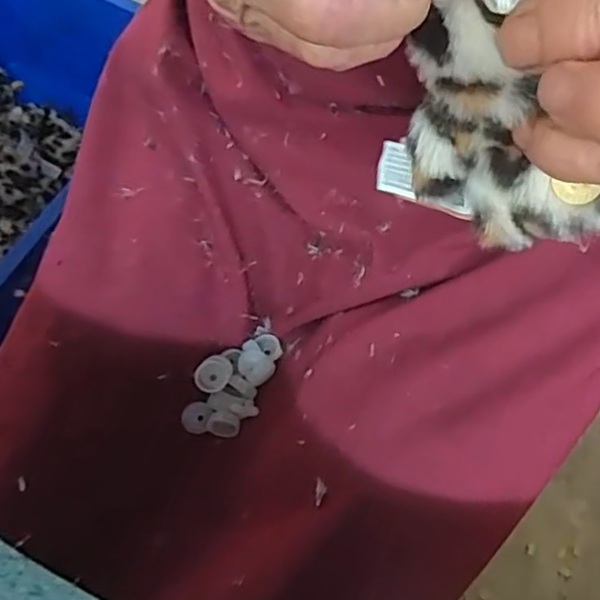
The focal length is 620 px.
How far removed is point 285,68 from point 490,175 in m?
0.143

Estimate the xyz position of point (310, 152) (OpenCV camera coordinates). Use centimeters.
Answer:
(0.6, -6.9, 29.0)

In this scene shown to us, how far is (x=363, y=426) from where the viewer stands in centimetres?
26.9

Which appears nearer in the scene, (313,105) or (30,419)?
(313,105)

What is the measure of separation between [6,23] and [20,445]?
97.4 centimetres

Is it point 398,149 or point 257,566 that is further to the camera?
point 257,566

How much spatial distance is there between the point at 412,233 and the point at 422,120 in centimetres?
10.1

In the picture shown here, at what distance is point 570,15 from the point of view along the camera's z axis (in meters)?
0.121

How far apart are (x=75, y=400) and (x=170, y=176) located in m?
0.119

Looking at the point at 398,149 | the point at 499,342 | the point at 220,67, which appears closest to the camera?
the point at 398,149

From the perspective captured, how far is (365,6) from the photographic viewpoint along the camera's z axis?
0.136 metres

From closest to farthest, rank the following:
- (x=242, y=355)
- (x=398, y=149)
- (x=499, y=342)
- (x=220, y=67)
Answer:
(x=398, y=149) < (x=499, y=342) < (x=220, y=67) < (x=242, y=355)

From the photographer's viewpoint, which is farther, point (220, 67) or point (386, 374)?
point (220, 67)

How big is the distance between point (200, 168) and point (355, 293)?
10.2 centimetres

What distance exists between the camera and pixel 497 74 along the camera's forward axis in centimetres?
14.8

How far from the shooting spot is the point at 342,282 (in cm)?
30.1

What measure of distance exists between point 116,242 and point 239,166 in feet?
0.236

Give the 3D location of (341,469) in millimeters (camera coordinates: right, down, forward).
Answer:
(19, 71, 268)

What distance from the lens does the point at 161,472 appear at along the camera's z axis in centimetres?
33.5

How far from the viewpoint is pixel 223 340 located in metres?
0.347

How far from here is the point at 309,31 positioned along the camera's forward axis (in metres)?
0.138

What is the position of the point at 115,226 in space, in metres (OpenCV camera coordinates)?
(-0.091, -0.038, 0.332)

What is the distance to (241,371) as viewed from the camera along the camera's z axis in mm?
343
